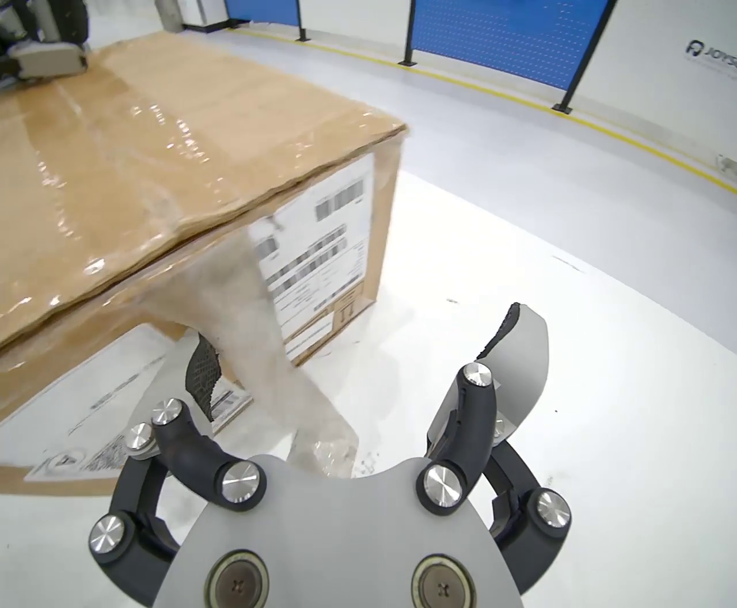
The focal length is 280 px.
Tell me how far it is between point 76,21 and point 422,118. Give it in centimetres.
About 198.5 centimetres

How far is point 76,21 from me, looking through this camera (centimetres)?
About 24.2 centimetres

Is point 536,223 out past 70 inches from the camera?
No

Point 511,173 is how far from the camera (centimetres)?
About 147.9 centimetres

